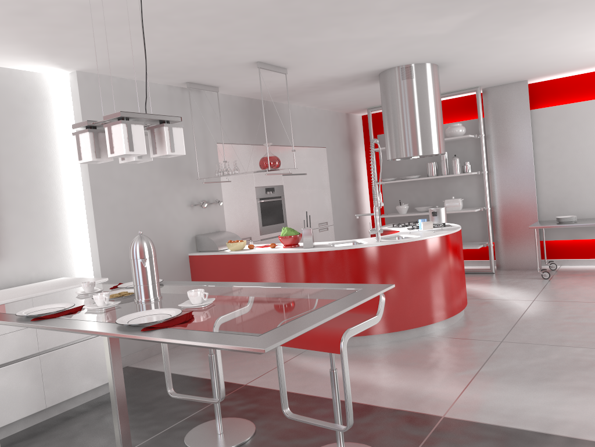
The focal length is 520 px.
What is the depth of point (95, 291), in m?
2.446
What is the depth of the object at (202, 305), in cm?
189.7
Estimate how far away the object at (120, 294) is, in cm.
226.7
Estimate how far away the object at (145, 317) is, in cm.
172.5
